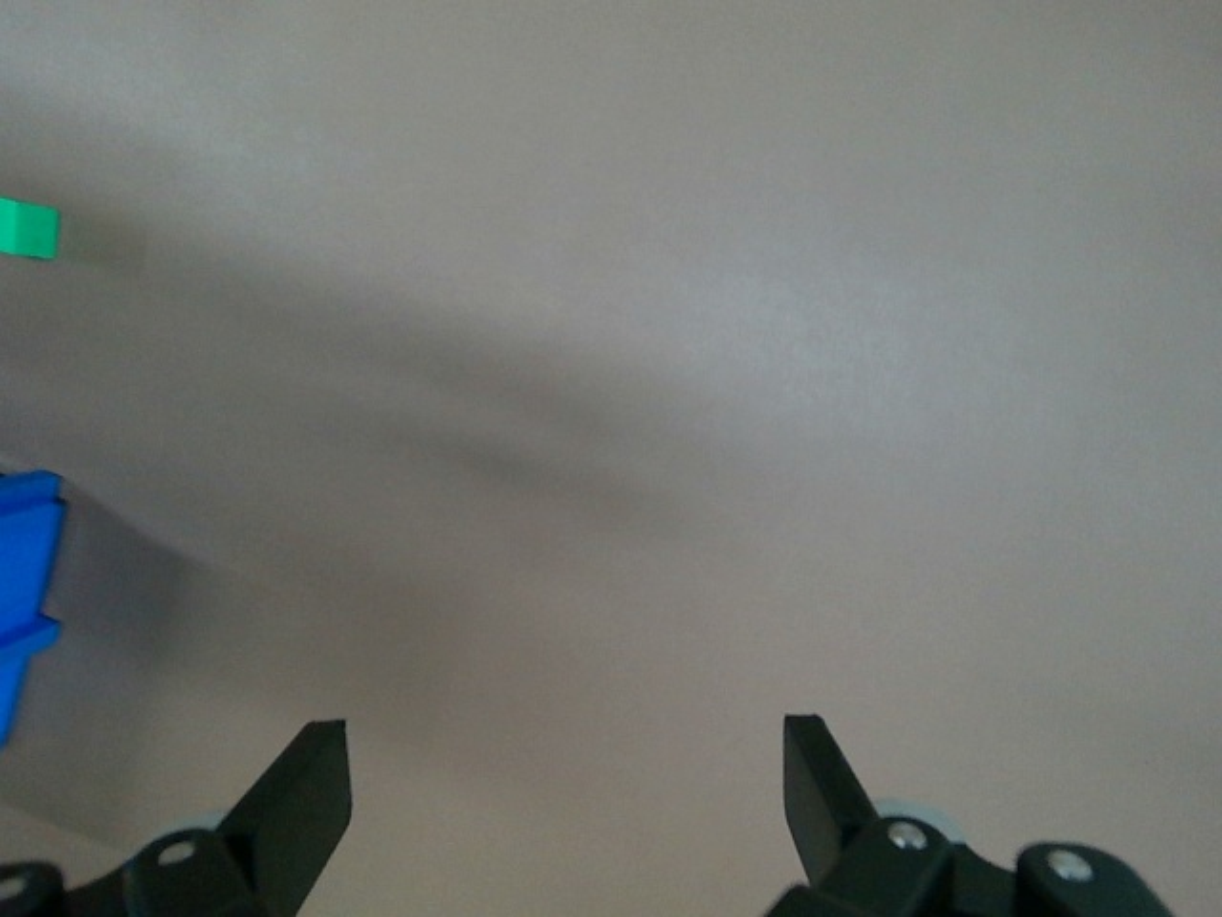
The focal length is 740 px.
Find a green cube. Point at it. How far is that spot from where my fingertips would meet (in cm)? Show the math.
Where the fingertips would meet: pixel (567, 730), depth ~ 16.4 cm
Green cube: pixel (29, 230), depth ~ 51.5 cm
Ahead = object depth - fingertip depth = 51.5 - 16.4 = 35.1 cm
Right of the fingertips ~ -40.2 cm
Down from the fingertips ~ -22.3 cm
Straight-line distance = sqrt(ahead**2 + right**2 + down**2) = sqrt(35.1**2 + (-40.2)**2 + (-22.3)**2) = 57.8 cm
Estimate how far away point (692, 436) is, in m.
0.51
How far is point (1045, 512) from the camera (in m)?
0.50
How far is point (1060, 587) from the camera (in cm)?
50.4
